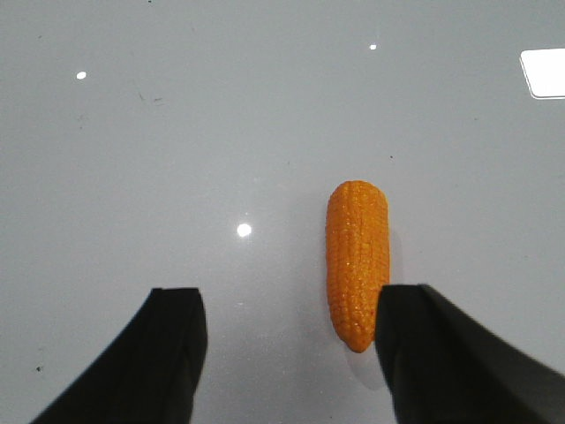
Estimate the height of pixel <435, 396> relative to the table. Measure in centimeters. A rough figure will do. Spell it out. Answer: Twenty-four centimetres
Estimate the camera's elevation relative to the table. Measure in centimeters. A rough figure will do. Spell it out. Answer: Thirty-three centimetres
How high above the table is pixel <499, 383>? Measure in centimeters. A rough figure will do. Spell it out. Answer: Twenty-five centimetres
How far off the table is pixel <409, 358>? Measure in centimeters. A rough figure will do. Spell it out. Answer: Twenty-four centimetres
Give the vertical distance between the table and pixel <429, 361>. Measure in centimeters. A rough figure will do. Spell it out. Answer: Twenty-four centimetres
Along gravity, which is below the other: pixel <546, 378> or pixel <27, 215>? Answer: Pixel <27, 215>
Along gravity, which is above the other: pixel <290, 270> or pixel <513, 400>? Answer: Pixel <513, 400>
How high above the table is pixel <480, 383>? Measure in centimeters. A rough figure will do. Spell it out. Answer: Twenty-five centimetres
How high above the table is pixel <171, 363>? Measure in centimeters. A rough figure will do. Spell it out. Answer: Twenty-five centimetres
